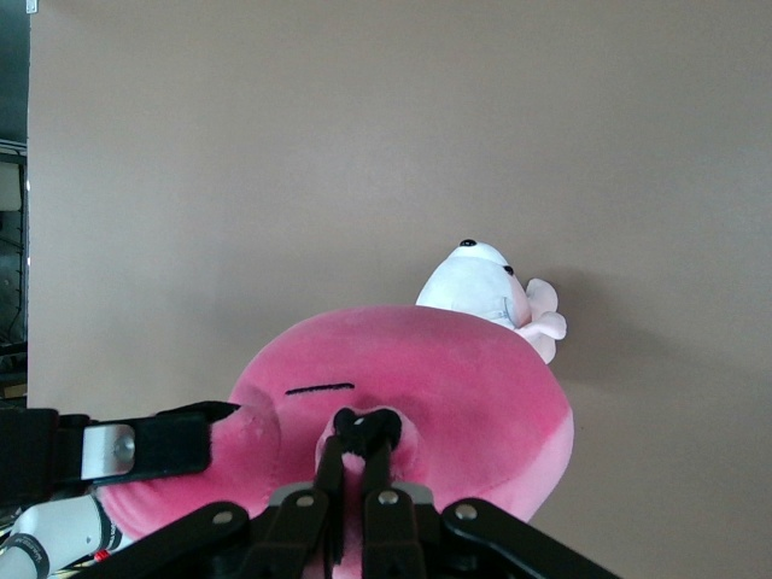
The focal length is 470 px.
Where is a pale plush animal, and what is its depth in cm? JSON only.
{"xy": [475, 282], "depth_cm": 39.3}
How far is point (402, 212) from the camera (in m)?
0.609
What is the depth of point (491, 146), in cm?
53.8
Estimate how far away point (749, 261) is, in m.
0.416
